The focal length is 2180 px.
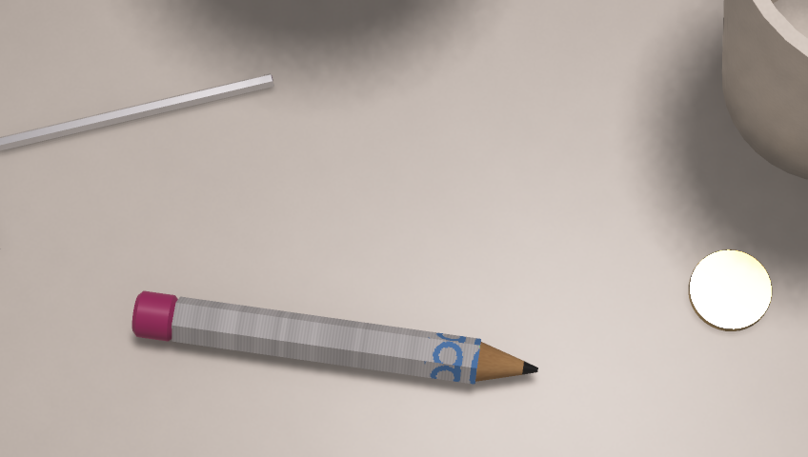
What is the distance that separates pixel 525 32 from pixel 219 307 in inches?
3.89

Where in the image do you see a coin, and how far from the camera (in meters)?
(730, 290), 0.496 meters

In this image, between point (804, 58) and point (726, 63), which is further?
point (726, 63)

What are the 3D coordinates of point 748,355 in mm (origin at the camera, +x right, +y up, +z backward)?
(78, -29, -493)

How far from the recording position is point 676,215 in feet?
1.650

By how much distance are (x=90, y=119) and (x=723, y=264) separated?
150 mm

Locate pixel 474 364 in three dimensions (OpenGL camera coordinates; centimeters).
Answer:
(1.6, -3.0, -48.3)

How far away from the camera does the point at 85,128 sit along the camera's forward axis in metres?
0.508

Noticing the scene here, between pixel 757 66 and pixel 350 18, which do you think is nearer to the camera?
pixel 757 66

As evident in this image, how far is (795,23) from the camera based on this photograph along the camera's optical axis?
1.680 feet

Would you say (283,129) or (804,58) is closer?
(804,58)

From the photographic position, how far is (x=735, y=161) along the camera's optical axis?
0.507m

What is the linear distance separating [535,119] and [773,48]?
9.1 centimetres

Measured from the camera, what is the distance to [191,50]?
0.516m

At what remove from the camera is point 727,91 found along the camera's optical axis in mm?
500

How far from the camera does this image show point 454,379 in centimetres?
48.7

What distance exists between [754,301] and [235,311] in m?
0.117

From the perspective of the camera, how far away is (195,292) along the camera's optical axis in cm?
49.9
